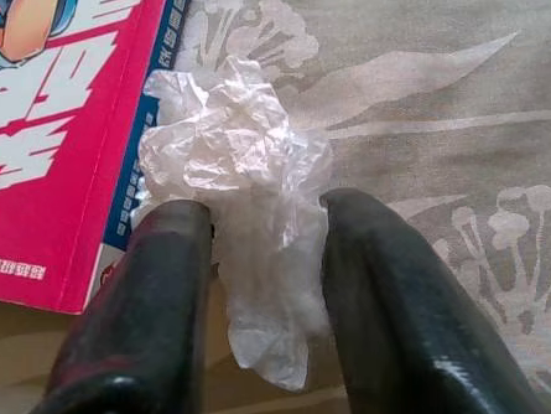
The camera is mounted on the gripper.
(1) camera to the point at column 377, row 34 distance pls
(Unit: m) Digits only.
Solution: 0.125
(2) From this vantage point, how far off is the point at column 329, row 32, in m? Digits only.
Solution: 0.126
(3) does the camera sit more than 0.057 m from the point at column 39, row 224
Solution: Yep
(4) Is the point at column 401, row 180 less than 0.05 m from the camera?
Solution: Nope
(5) Between the point at column 275, row 15 and the point at column 39, row 224, how far is it, in m? Digits only.
Solution: 0.079
(6) Need depth of the point at column 355, row 4 from the camera. (Unit: m) Digits only.
Solution: 0.128
(7) dist the point at column 401, row 180 to the point at column 217, row 51, in m? Digits only.
Solution: 0.057
(8) Report the depth value at the point at column 275, row 15. (Unit: m) Digits only.
Solution: 0.129
